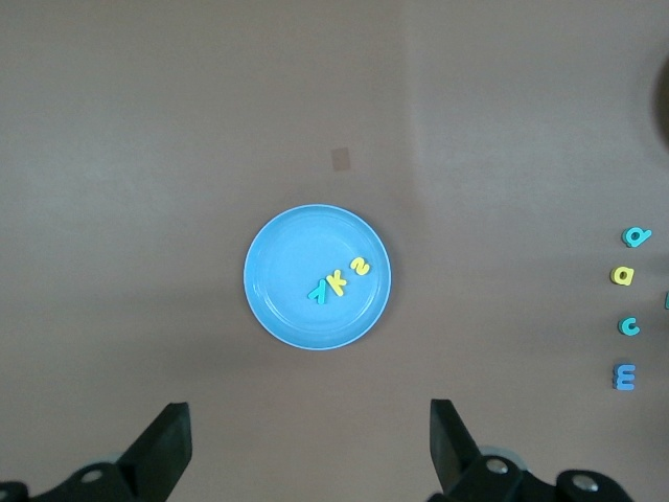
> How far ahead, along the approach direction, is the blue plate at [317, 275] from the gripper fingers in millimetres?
399
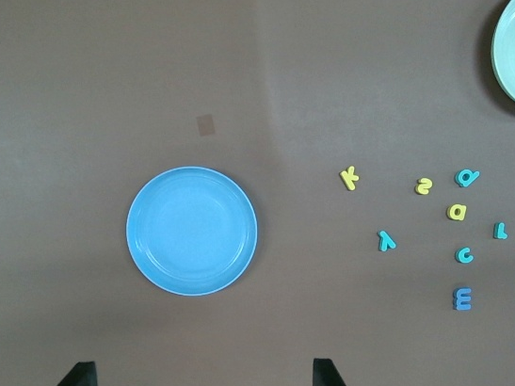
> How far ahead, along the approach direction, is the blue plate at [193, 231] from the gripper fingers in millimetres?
409
